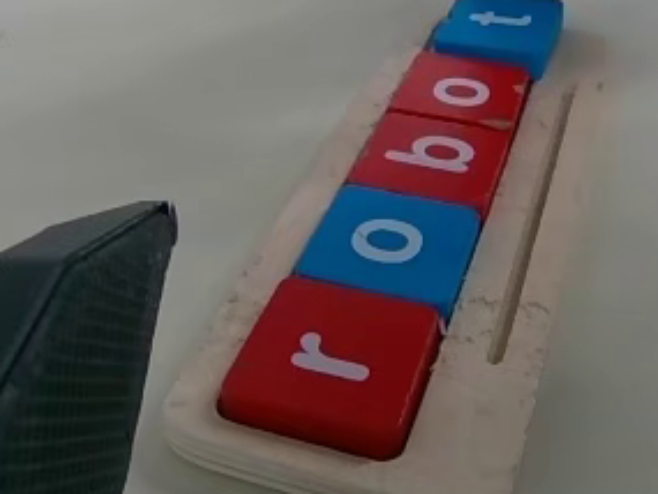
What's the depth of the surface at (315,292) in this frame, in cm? Around 18.5 cm.
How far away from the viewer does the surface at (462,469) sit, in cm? Around 16.2 cm.
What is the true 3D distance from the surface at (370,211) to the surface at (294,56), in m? Around 0.107 m.
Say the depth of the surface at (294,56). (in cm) Around 29.6 cm.
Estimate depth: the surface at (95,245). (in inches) Around 3.3 in.
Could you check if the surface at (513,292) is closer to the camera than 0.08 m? No.
